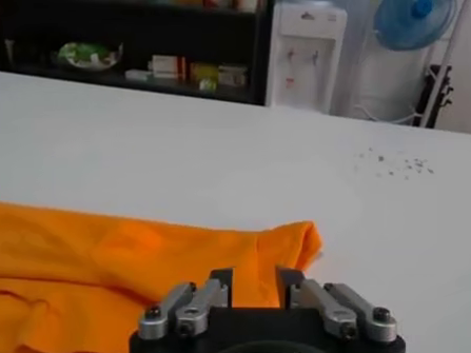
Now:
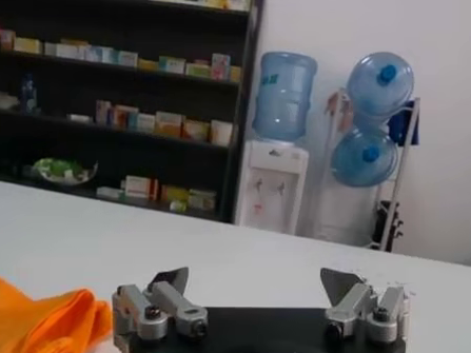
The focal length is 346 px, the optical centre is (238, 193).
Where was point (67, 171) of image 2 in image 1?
[93, 55]
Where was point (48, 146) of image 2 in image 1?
[72, 29]
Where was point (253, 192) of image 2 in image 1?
[284, 64]
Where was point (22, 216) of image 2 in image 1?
[44, 109]
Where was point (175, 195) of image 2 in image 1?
[204, 73]
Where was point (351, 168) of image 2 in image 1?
[397, 27]
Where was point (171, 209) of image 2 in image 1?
[200, 89]
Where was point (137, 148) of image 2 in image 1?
[159, 22]
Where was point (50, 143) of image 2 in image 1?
[71, 25]
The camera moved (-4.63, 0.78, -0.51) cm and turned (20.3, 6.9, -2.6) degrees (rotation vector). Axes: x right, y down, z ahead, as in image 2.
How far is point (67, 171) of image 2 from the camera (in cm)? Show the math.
In image 1: (93, 55)
Lens distortion: small
Corrected for the turn = (93, 55) rotated by (-20.3, -6.9, 2.6) degrees = (58, 173)
Parallax in x = 58 - 67 = -9 px, too small to triangulate
Depth ≈ 186.4 cm
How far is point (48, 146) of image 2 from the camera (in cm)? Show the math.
In image 1: (72, 29)
Lens distortion: small
Corrected for the turn = (72, 29) rotated by (-20.3, -6.9, 2.6) degrees = (42, 149)
Parallax in x = 42 - 48 = -6 px, too small to triangulate
Depth ≈ 212.5 cm
